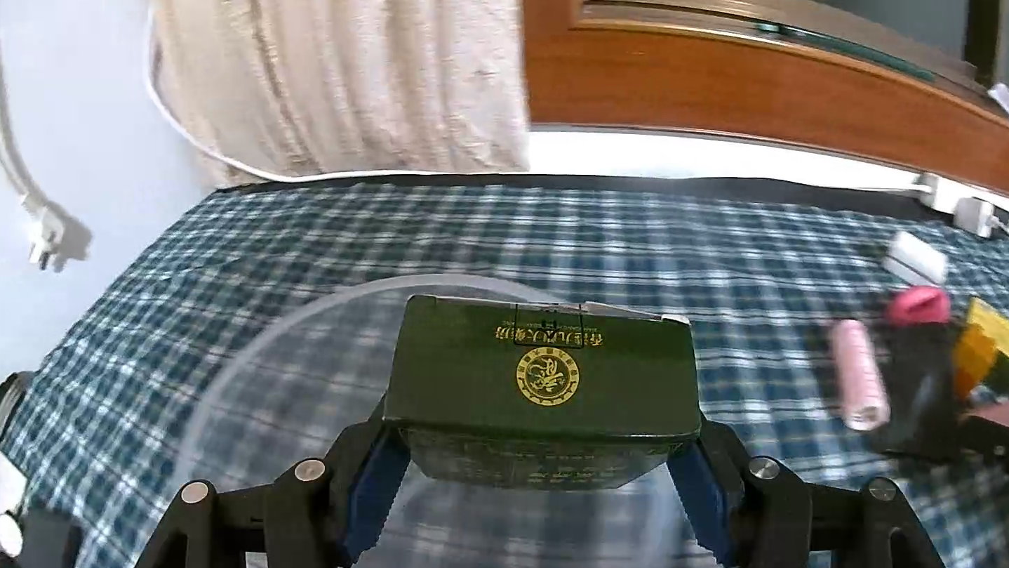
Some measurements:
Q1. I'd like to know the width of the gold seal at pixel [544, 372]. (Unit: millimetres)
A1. 13 millimetres

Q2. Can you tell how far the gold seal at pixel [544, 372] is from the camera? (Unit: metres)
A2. 0.087 metres

